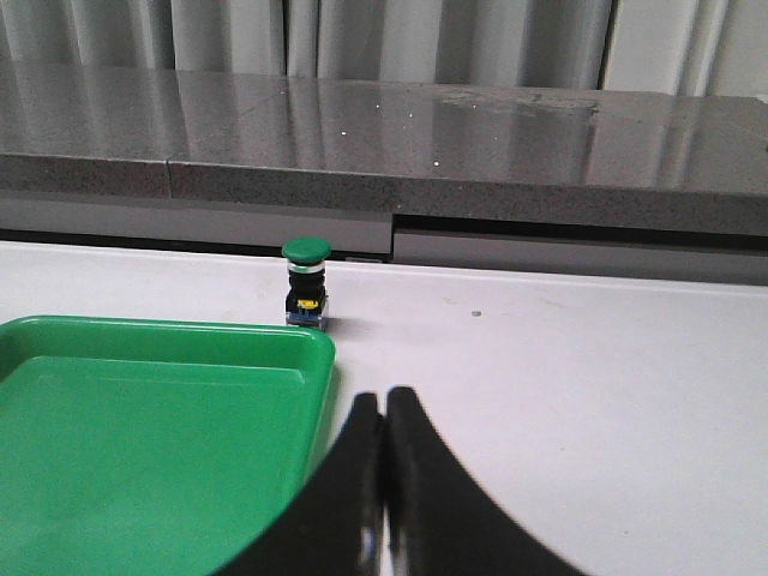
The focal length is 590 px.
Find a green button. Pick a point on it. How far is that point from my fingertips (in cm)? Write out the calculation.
Where the fingertips would meet: pixel (392, 434), depth: about 11.7 cm
Green button: pixel (303, 251), depth: about 45.8 cm
Forward = object depth - fingertip depth = 45.8 - 11.7 = 34.1 cm
Right of the fingertips: about -6.8 cm
Down from the fingertips: about -5.0 cm
Distance = sqrt(forward^2 + right^2 + down^2) = sqrt(34.1^2 + (-6.8)^2 + (-5.0)^2) = 35.1 cm
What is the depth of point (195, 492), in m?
0.343
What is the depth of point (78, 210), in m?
0.630
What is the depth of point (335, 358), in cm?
46.5
